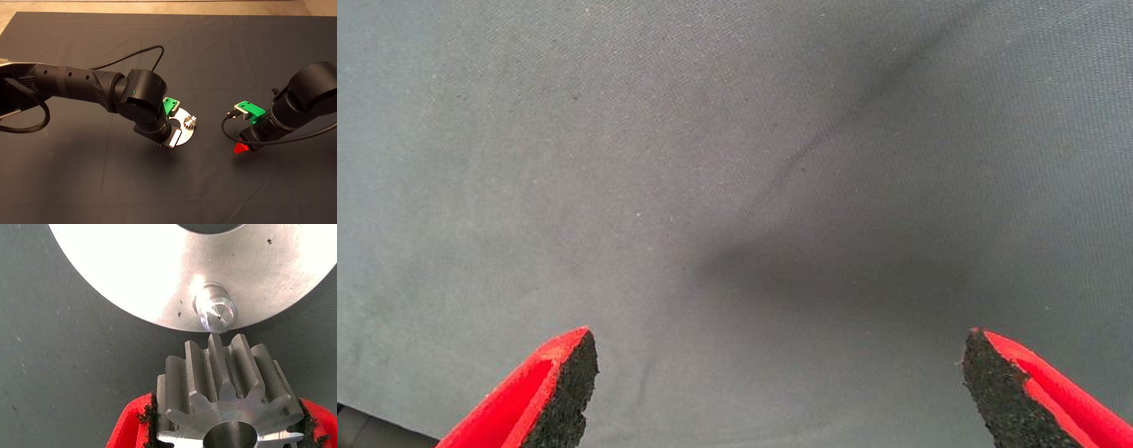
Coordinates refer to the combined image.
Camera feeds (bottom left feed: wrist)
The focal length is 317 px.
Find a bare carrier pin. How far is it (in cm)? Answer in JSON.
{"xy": [215, 306], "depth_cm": 12.0}
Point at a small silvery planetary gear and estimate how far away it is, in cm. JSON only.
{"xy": [228, 436], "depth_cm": 9.1}
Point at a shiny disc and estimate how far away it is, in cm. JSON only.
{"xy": [109, 240], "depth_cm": 12.8}
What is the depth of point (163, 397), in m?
0.090
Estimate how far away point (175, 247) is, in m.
0.132
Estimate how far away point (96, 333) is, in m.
0.147
